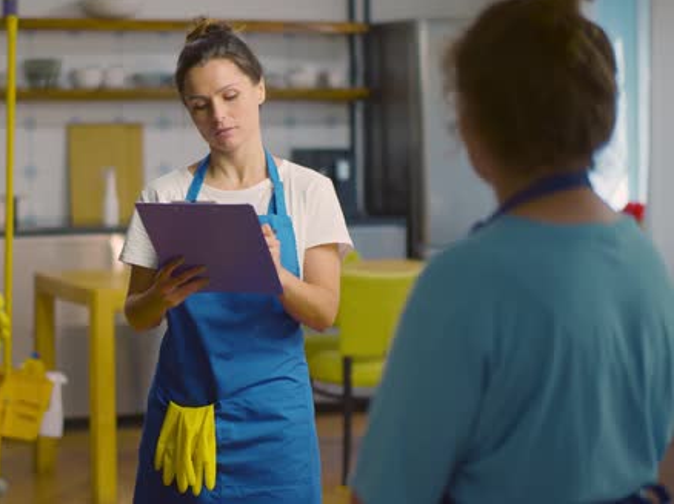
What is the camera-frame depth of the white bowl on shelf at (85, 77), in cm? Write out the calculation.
Opposite edges: (71, 77), (103, 77)
Physical size parallel to the image plane ≈ 15.0 cm
Size in pixels = 103 − 71 = 32 px
Focal length ≈ 1250 px
Distance from the camera = focal length × physical size / size in pixels = 1250 × 15.0 / 32 = 585.9 cm
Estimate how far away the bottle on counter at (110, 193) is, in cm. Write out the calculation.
Opposite edges: (111, 167), (111, 227)
Physical size parallel to the image plane ≈ 28.3 cm
Size in pixels = 227 − 167 = 60 px
Distance from the camera = focal length × physical size / size in pixels = 1250 × 28.3 / 60 = 589.6 cm
